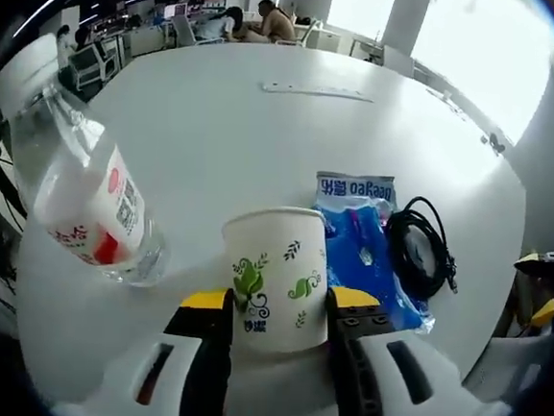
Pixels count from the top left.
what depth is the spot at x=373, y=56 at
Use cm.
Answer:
204cm.
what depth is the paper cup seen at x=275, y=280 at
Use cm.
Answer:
10cm.
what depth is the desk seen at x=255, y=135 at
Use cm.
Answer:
26cm.
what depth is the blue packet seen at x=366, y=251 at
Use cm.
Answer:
15cm.
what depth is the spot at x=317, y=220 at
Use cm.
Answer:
12cm.
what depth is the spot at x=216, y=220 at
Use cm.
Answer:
18cm.
